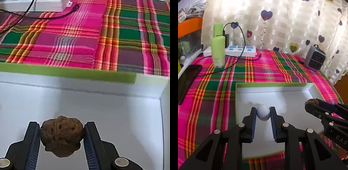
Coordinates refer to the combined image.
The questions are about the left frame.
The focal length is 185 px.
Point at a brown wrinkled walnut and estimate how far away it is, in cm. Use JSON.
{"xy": [62, 140], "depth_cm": 10.7}
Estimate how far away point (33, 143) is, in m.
0.10
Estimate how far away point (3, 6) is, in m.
0.39
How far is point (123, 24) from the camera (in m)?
0.30
